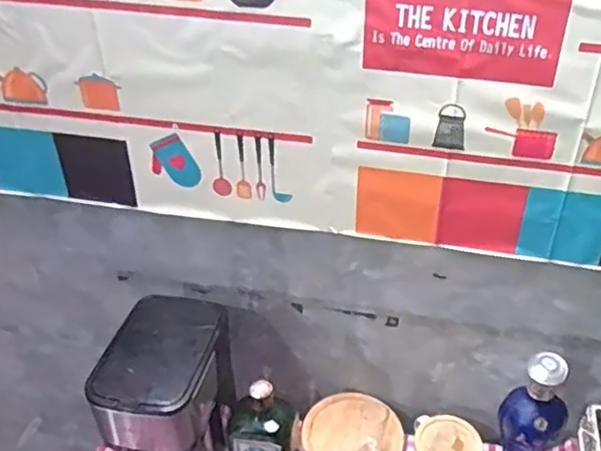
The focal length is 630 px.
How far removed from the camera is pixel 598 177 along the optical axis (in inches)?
28.12

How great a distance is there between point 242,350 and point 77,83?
45.5 cm

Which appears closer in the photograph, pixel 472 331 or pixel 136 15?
pixel 136 15

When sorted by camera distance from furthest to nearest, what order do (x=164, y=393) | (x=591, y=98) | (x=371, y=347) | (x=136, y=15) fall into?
(x=371, y=347) > (x=164, y=393) > (x=136, y=15) > (x=591, y=98)

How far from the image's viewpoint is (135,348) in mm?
824

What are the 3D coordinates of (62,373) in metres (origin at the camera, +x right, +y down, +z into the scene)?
(-0.415, 0.262, 1.153)

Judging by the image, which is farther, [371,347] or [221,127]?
[371,347]

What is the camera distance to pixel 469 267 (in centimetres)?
83.8

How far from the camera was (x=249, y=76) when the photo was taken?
0.763 metres

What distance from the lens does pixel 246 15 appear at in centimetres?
71.7

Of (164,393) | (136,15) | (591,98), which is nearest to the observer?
(591,98)

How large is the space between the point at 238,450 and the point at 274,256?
266 mm

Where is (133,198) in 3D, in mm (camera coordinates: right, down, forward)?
(-227, -37, 896)

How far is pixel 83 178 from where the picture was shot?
0.908 meters

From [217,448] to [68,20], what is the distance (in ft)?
2.011

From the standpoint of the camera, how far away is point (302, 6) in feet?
2.270

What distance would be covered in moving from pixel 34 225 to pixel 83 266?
9.2 cm

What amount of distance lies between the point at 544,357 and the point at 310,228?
34.9 centimetres

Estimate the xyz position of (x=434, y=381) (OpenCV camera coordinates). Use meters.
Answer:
(0.211, 0.244, 0.966)

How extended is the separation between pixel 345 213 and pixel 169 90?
0.268 m

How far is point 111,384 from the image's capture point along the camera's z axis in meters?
0.810

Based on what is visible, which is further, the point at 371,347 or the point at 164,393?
the point at 371,347

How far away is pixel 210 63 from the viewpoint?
753 mm
